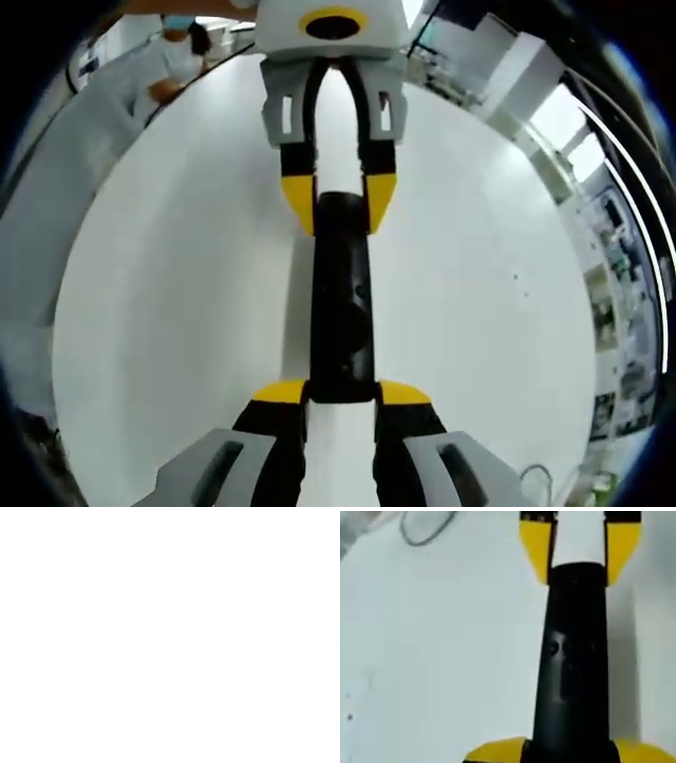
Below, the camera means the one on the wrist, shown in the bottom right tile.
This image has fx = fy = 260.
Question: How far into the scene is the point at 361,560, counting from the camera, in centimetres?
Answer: approx. 62.7 cm

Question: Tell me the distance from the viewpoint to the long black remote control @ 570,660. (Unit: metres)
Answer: approx. 0.121 m

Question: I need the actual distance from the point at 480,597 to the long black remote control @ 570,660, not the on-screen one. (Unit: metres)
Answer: approx. 0.172 m

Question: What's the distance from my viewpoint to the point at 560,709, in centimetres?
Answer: approx. 11.2 cm

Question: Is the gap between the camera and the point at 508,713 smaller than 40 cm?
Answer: yes

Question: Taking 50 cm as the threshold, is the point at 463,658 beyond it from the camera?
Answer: no

